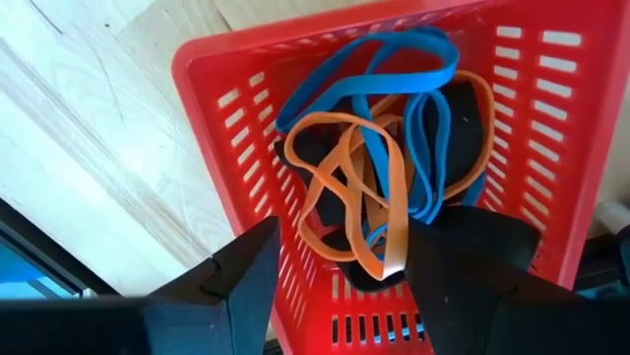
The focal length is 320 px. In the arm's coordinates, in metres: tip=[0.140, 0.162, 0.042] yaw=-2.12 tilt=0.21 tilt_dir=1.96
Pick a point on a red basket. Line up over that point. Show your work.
Red basket: at (221, 108)
Going straight down, the gripper lands at: (346, 196)
Error right in the image ≈ -0.042 m
Error up in the image ≈ 0.038 m
Image right, in the arm's axes = (cos(yaw), sin(yaw)) = (cos(-2.12), sin(-2.12)) = (-0.522, -0.853)
Image up, in the arm's axes = (-sin(yaw), cos(yaw)) = (0.853, -0.522)
Move = error right × image right + error up × image up = -0.042 × (-0.522, -0.853) + 0.038 × (0.853, -0.522) = (0.054, 0.016) m
Goal = tip + move = (0.140, 0.162) + (0.054, 0.016) = (0.194, 0.178) m
Distance to move = √(0.054² + 0.016²) = 0.056 m
Lined up before moving (within 0.02 m)? 0.056 ≥ 0.02, so no
